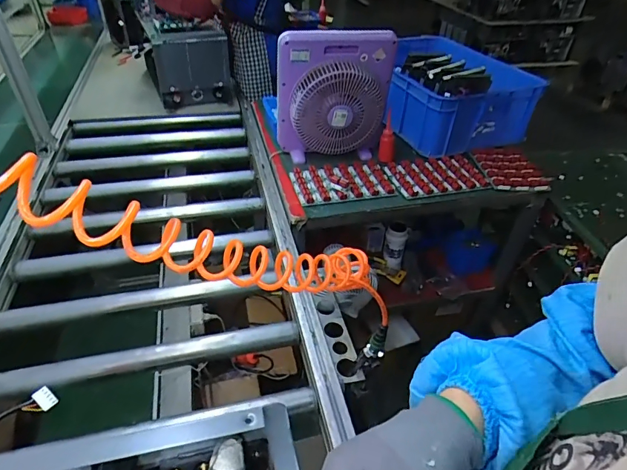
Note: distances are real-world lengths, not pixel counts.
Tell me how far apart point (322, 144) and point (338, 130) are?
0.202 feet

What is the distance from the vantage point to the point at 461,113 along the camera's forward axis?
1.17 meters

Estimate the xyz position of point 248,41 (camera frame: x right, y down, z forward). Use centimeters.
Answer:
(-23.7, -71.3, 151.8)

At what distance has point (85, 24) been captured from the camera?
2.22m

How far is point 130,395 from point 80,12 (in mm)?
1998

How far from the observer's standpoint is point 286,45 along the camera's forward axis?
3.465 ft

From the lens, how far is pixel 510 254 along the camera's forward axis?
4.676ft

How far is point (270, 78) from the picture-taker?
1.58 metres

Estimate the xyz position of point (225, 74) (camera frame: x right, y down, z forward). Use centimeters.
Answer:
(-33.0, -60.0, 154.2)

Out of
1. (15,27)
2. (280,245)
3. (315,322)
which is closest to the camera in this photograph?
(315,322)

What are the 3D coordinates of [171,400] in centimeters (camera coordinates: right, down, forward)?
(-31.3, 36.6, 91.1)

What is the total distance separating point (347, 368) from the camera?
2.550ft

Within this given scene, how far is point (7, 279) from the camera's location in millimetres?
899

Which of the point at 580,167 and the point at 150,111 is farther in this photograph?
the point at 150,111

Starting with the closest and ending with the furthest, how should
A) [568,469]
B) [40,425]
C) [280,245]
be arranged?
[568,469], [280,245], [40,425]

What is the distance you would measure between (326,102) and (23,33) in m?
1.88

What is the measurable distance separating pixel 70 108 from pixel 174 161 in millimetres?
650

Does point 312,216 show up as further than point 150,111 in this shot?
No

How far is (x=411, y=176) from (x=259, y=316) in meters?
0.66

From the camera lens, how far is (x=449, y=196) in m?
1.11

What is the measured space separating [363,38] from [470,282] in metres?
0.85

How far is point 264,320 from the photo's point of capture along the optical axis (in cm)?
136.5
